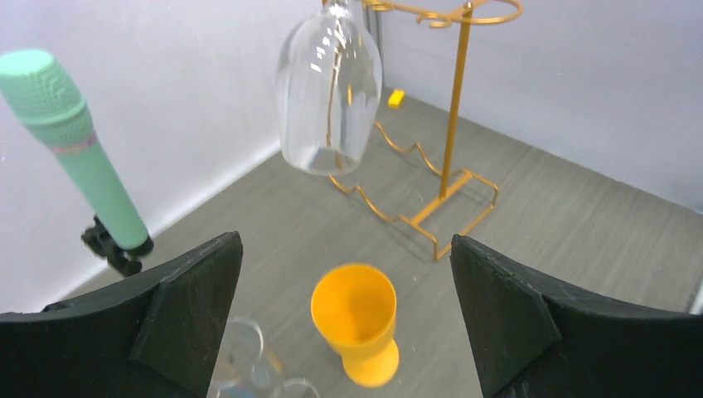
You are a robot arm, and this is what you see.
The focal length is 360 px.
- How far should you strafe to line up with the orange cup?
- 0.8 cm to the right
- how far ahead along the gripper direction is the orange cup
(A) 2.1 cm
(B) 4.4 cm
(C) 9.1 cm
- (C)
